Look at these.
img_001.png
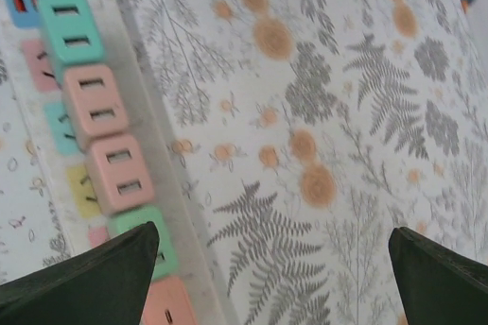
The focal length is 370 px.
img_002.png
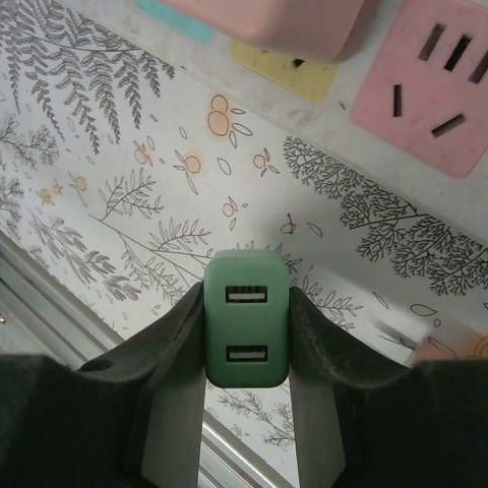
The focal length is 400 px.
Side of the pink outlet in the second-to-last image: left.
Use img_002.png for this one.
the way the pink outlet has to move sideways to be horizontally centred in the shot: left.
